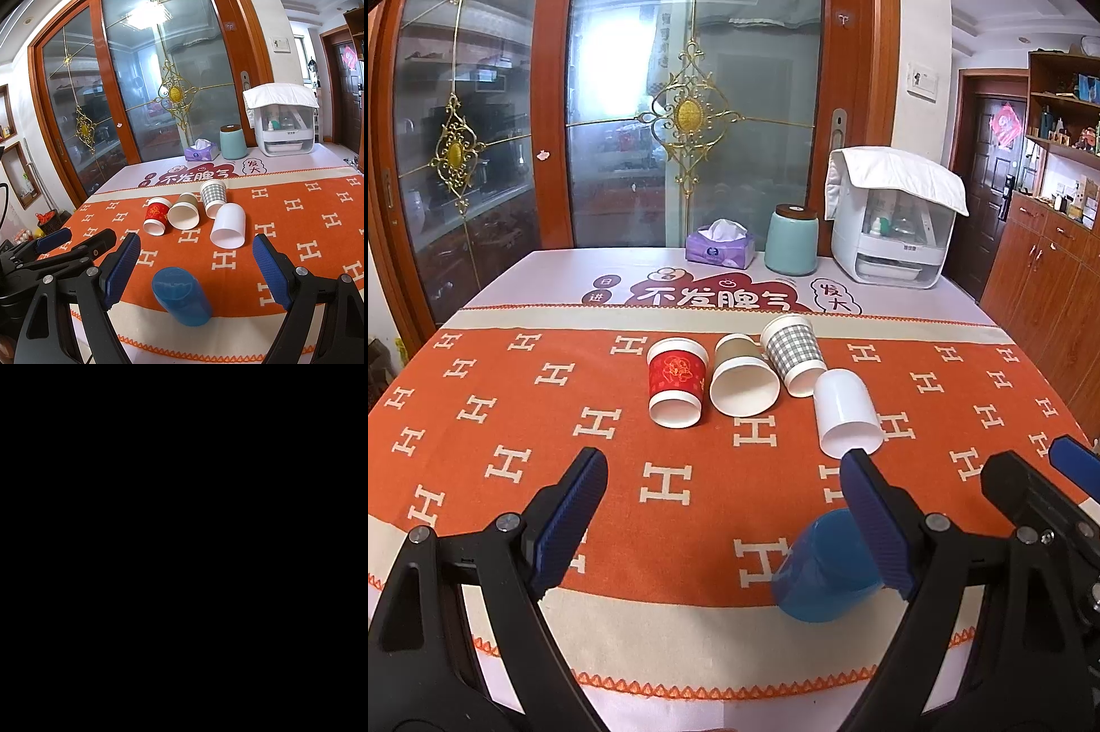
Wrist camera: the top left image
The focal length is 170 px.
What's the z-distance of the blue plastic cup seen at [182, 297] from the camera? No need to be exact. 164 millimetres.
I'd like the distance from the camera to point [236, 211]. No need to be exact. 346 millimetres.
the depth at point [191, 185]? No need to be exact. 612 millimetres.
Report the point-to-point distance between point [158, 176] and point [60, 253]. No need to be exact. 525 millimetres.
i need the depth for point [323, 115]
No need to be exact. 2217 millimetres.
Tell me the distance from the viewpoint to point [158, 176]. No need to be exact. 770 millimetres.
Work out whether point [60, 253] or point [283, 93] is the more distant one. Point [283, 93].
